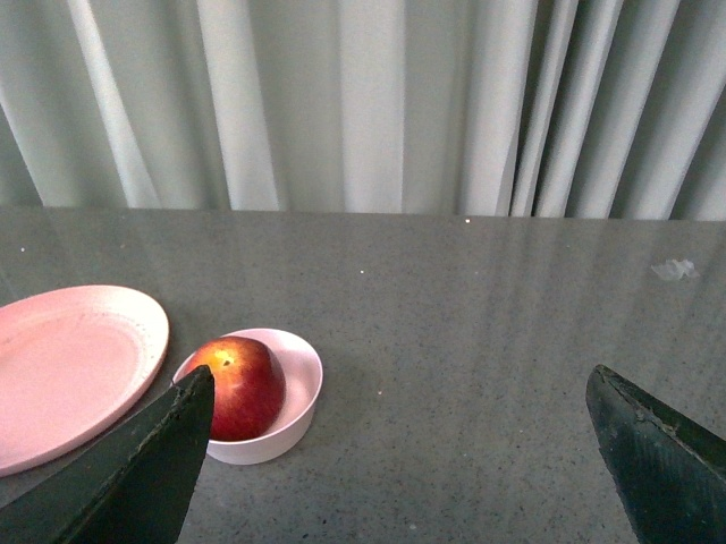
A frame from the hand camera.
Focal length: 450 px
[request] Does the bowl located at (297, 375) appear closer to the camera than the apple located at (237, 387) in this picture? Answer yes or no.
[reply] No.
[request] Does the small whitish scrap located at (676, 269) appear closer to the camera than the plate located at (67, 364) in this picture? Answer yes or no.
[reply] No.
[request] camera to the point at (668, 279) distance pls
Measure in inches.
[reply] About 22.1 inches.
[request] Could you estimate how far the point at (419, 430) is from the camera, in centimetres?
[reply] About 37.4 centimetres.
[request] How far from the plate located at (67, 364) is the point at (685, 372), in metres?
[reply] About 0.596 metres.
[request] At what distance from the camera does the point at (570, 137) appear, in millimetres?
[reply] About 608 millimetres.
